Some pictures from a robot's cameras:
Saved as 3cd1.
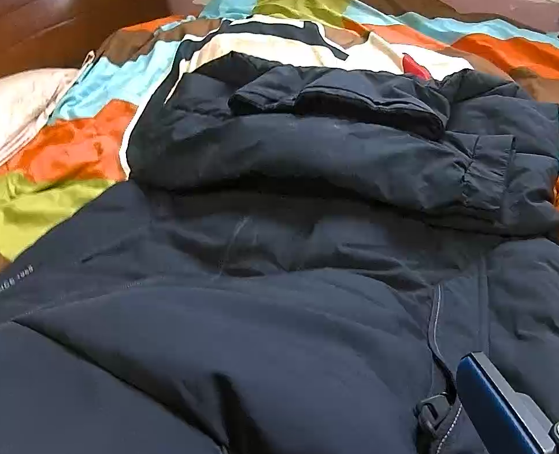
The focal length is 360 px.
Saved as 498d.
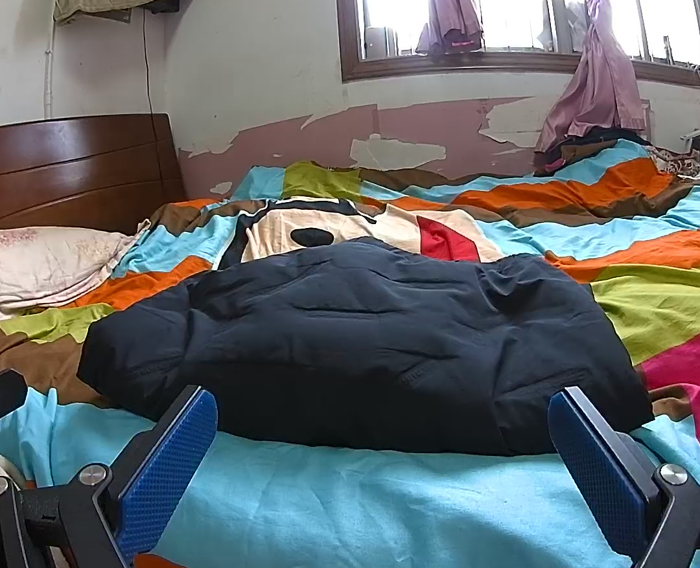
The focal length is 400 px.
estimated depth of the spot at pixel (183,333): 39 cm
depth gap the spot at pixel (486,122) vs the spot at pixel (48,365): 93 cm
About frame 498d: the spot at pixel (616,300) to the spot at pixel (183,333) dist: 51 cm
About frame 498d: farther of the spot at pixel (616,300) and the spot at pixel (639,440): the spot at pixel (616,300)
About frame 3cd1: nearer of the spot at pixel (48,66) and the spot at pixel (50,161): the spot at pixel (50,161)
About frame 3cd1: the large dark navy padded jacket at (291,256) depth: 29 cm
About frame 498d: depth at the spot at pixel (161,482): 8 cm
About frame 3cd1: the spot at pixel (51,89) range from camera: 72 cm
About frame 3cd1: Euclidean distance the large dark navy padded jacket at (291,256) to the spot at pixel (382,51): 51 cm
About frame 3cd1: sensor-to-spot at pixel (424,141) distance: 32 cm
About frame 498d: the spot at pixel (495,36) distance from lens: 128 cm
